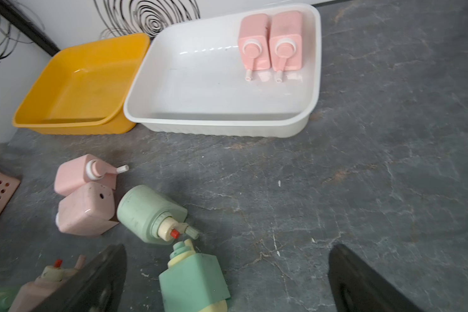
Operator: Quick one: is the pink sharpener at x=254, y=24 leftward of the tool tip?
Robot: No
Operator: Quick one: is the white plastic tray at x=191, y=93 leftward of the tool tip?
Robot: Yes
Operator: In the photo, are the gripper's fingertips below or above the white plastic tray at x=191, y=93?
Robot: In the photo, the gripper's fingertips are below the white plastic tray at x=191, y=93.
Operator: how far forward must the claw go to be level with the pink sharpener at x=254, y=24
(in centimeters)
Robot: Around 36.6 cm forward.
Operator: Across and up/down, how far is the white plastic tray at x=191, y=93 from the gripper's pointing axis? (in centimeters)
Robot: The gripper should go 8.0 cm left and 4.6 cm down.
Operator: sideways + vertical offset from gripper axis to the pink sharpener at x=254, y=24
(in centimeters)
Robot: To line the gripper up with the pink sharpener at x=254, y=24 in its own frame, it should move 4.8 cm right and 8.3 cm up.
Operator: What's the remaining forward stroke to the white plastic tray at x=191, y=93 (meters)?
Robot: Still 0.391 m.
